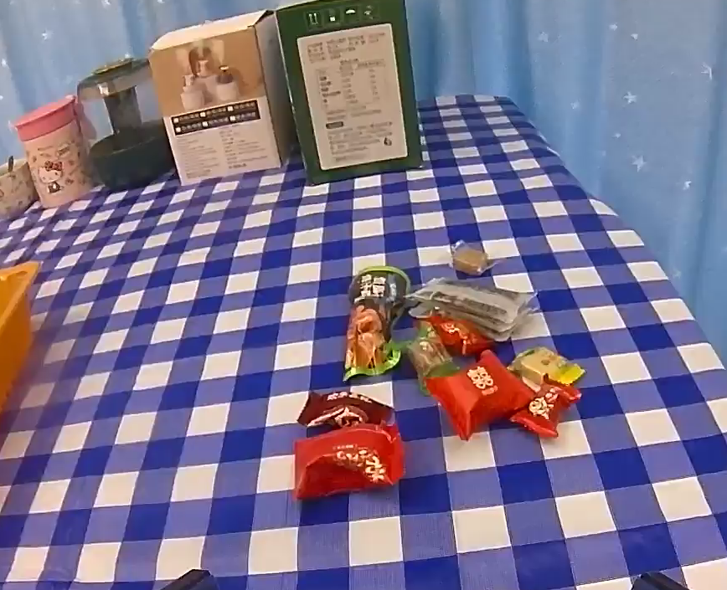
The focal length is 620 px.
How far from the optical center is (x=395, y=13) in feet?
1.961

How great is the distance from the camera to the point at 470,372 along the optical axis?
0.368 m

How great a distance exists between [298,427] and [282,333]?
10.4 centimetres

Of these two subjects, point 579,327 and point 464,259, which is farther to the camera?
point 464,259

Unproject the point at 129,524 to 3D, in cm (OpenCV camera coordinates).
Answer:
(-14.8, 13.4, 35.0)

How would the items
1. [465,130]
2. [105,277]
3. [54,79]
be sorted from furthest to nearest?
[54,79], [465,130], [105,277]

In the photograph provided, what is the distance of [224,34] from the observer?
678 millimetres

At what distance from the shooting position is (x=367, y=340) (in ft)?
1.415

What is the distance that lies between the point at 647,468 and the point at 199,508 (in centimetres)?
26.6

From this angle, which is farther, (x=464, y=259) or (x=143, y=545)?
(x=464, y=259)

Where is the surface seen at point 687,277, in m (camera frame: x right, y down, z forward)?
(0.580, -0.053, 1.035)

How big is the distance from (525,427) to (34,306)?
1.667 ft

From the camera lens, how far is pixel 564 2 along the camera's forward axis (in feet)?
2.729

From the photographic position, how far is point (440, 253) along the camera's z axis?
0.541 m

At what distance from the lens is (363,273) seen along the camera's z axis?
1.636 ft

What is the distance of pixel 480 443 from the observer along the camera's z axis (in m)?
0.360

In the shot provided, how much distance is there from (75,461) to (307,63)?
439 mm

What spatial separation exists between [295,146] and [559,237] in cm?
40.7

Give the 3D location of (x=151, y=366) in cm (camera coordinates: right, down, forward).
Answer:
(-16.9, 5.1, 47.8)

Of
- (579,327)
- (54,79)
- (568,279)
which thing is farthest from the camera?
(54,79)

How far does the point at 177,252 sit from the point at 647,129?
28.70 inches

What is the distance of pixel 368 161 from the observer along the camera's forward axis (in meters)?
0.685

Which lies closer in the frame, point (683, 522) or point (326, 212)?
point (683, 522)
